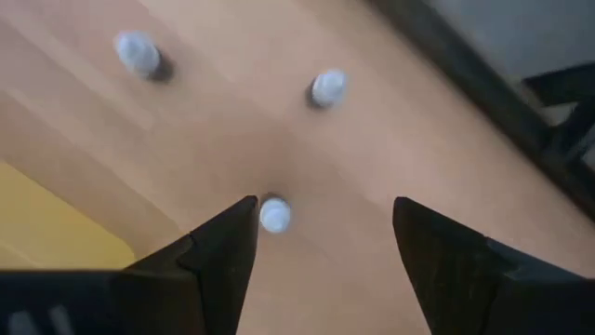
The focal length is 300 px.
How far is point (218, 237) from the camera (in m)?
0.074
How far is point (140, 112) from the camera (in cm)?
18.8
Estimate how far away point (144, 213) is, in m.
0.193
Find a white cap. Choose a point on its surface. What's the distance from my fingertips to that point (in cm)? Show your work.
Where the fingertips would meet: at (325, 218), depth ≈ 10.9 cm
White cap: at (274, 216), depth ≈ 17.0 cm
Forward = object depth − fingertip depth = 17.0 − 10.9 = 6.1 cm
Right of the fingertips ≈ -2.3 cm
Down from the fingertips ≈ 0.9 cm
Straight-line distance = √(forward² + right² + down²) = √(6.1² + (-2.3)² + 0.9²) = 6.6 cm
